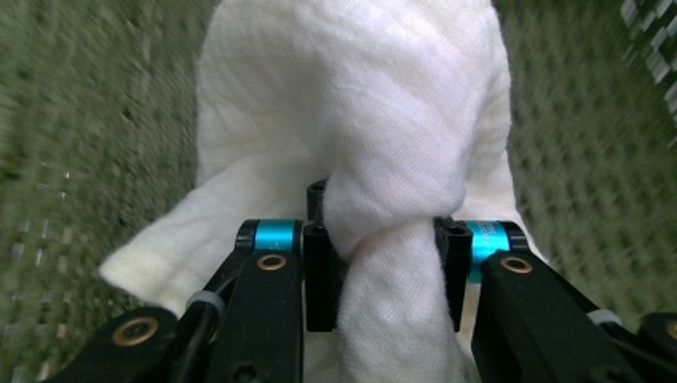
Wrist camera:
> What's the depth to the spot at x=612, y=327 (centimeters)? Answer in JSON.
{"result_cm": 6.1}
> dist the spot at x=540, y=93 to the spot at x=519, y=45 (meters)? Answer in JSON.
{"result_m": 0.029}
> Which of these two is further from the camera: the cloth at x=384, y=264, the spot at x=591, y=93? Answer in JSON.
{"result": "spot at x=591, y=93"}
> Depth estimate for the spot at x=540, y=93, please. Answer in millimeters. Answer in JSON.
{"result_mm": 166}
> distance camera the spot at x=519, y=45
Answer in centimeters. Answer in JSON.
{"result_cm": 17.5}
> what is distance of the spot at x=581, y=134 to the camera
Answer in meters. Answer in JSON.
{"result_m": 0.161}
